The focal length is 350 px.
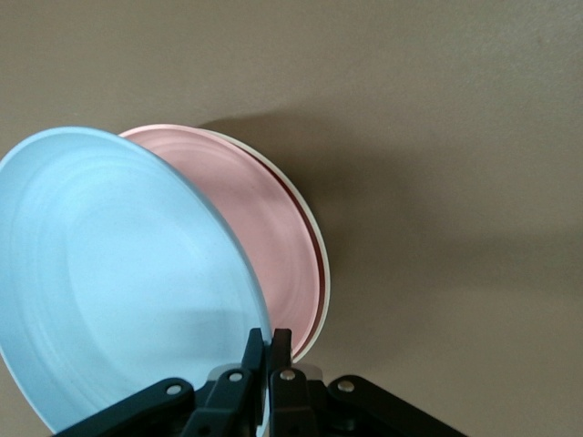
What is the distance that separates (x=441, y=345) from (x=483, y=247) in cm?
7.7

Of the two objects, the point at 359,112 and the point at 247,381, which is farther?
the point at 359,112

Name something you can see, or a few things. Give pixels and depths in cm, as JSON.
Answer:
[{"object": "beige plate", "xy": [321, 272], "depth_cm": 22.7}]

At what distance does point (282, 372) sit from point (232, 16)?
0.717 feet

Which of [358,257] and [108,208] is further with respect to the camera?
[358,257]

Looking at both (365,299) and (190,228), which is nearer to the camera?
(190,228)

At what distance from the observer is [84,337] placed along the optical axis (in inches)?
8.57

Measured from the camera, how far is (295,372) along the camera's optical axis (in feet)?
0.386

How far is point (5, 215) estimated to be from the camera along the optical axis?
0.189 meters

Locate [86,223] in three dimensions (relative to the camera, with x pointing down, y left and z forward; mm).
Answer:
(2, 115, 195)

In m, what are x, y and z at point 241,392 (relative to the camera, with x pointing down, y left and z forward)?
(0.053, 0.016, 0.108)

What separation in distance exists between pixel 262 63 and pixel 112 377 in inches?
8.65

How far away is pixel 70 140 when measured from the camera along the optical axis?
162mm

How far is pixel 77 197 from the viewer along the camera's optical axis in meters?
0.187

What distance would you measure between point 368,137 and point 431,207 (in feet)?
0.195

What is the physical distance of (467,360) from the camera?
24.2 cm

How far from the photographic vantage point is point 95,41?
0.865ft

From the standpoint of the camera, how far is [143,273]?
0.637 feet
